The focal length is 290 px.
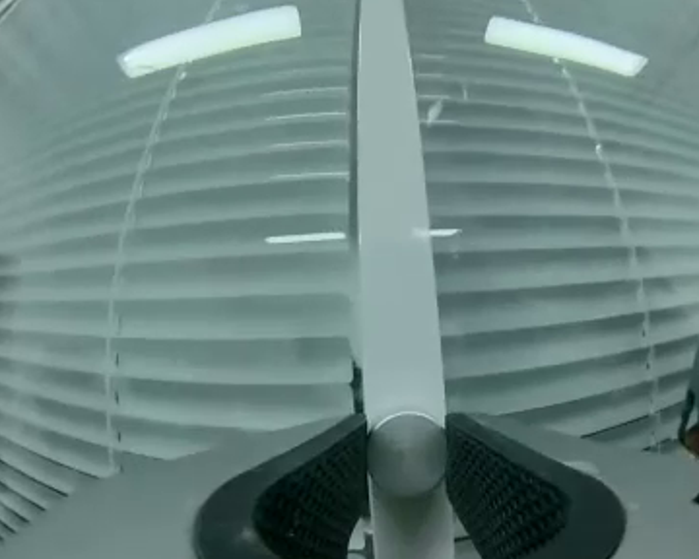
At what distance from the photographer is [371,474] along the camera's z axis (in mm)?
95

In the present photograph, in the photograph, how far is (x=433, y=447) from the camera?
0.303 ft

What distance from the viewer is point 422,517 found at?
0.300 feet

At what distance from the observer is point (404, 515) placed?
0.092m

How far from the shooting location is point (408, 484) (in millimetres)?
92

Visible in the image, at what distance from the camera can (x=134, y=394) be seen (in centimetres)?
17.0

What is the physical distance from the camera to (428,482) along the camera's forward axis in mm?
91
